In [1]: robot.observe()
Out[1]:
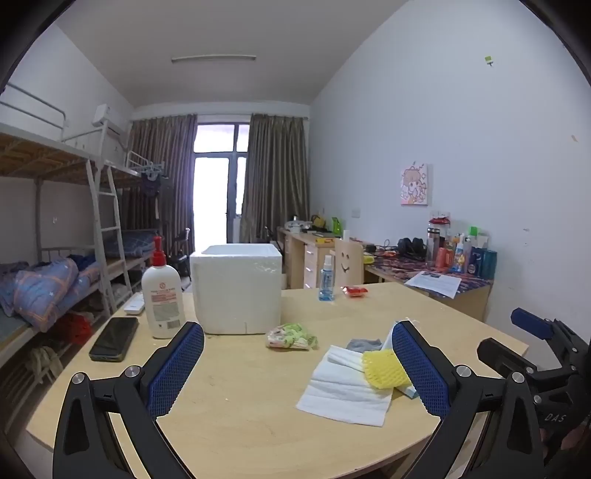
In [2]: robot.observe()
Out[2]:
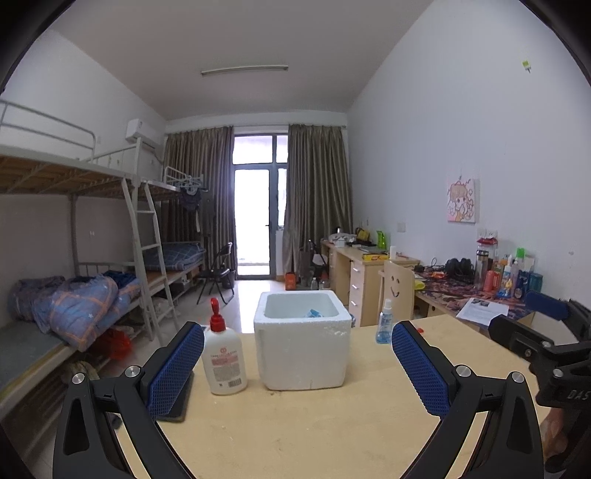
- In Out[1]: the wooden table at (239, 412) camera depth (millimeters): 235
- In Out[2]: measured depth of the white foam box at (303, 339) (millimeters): 377
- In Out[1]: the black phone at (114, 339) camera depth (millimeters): 297
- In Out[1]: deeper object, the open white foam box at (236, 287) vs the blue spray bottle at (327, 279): blue spray bottle
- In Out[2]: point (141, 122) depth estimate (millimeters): 2223
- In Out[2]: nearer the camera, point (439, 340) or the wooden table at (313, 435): wooden table at (313, 435)
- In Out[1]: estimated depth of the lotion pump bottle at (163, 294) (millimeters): 355
